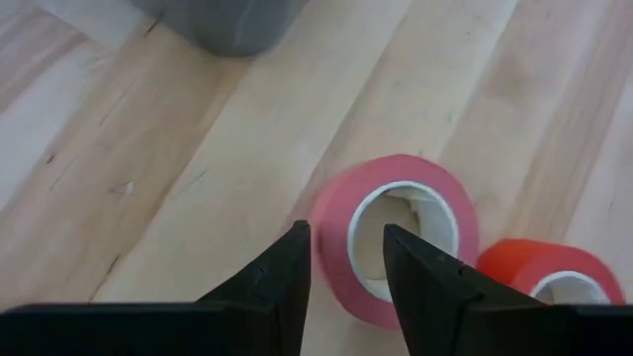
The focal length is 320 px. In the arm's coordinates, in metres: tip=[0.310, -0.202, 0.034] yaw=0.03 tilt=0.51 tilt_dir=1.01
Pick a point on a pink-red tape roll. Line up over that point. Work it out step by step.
Pink-red tape roll: pixel (339, 229)
Spot straight below the gripper: (340, 235)
Error right in the picture ≈ 0.000 m
Error up in the picture ≈ 0.002 m
Picture right, in the arm's axes = (cos(yaw), sin(yaw)) = (cos(0.03), sin(0.03)) = (1.000, 0.030)
Picture up, in the arm's axes = (-sin(yaw), cos(yaw)) = (-0.030, 1.000)
Move = error right × picture right + error up × picture up = 0.000 × (1.000, 0.030) + 0.002 × (-0.030, 1.000) = (0.000, 0.002) m
Goal = tip + move = (0.310, -0.202) + (0.000, 0.002) = (0.310, -0.200) m
Distance to move = √(0.000² + 0.002²) = 0.002 m
Lined up already (within 0.02 m)? 0.002 < 0.02, so yes
